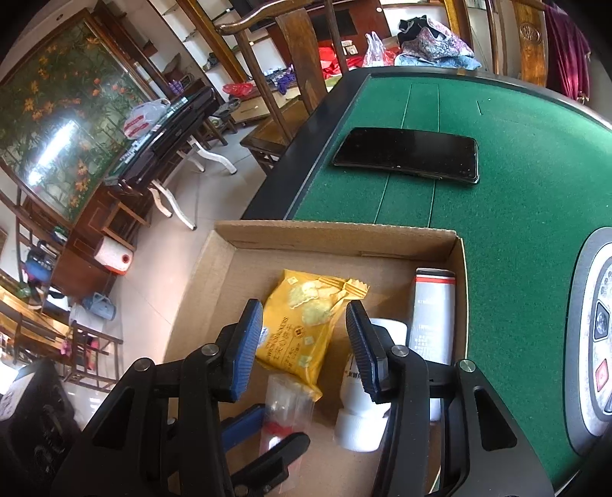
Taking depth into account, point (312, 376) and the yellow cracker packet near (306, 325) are 32mm apart.
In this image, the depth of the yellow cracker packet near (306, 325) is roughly 137mm.
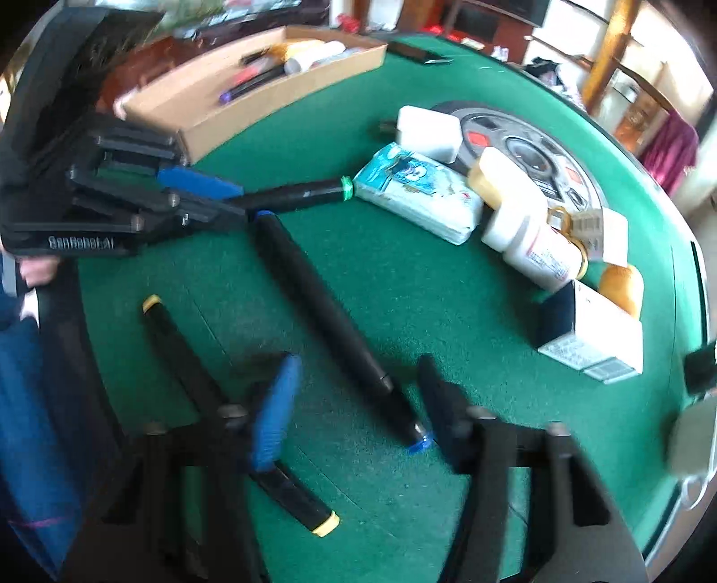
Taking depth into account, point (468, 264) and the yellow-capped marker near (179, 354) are 170mm apart.
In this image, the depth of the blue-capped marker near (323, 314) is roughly 131mm.
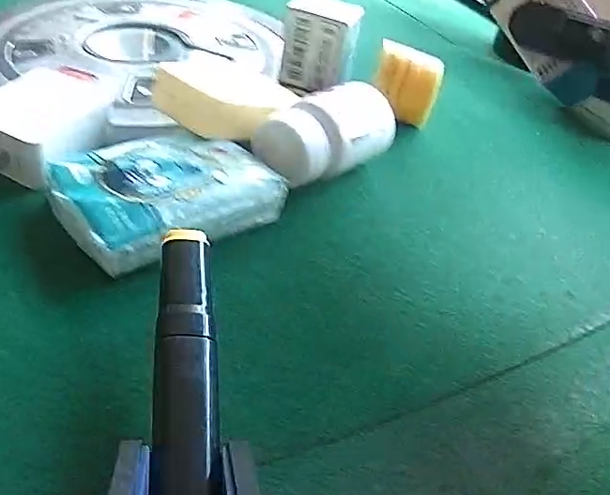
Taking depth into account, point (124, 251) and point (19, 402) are 57mm apart.
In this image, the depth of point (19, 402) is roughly 140mm.
